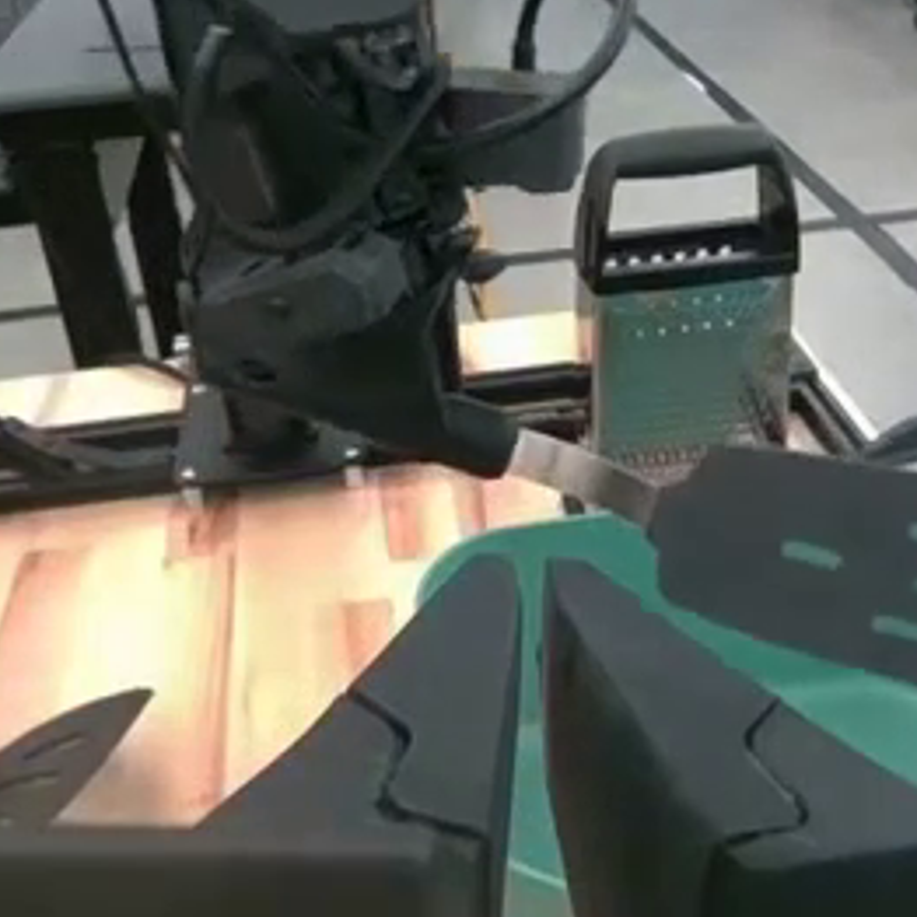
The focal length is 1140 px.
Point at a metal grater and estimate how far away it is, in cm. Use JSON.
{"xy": [691, 285], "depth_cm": 59.3}
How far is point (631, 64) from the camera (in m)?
4.449
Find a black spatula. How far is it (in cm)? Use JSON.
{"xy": [12, 789], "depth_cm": 54.8}
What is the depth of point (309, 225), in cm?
33.9
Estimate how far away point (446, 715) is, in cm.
7.1
